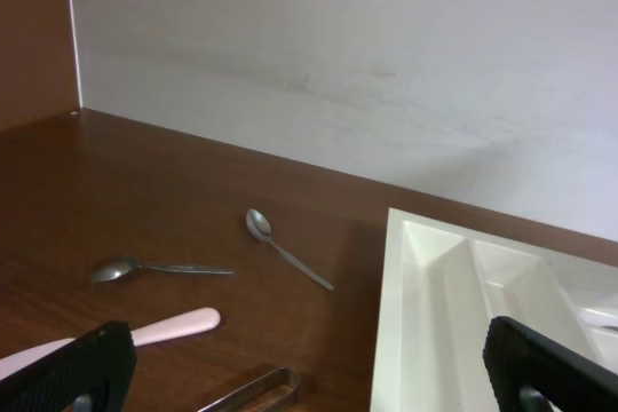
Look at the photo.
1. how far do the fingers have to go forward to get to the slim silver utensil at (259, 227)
12.0 inches ahead.
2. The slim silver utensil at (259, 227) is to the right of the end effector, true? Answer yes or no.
No
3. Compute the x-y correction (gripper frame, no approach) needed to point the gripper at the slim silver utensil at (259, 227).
Go 2.4 inches left and 5.4 inches down.
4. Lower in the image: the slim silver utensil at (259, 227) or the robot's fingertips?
The robot's fingertips are lower in the image.
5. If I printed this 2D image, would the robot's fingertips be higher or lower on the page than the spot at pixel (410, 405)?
In the 2D image, the robot's fingertips appear higher than the spot at pixel (410, 405).
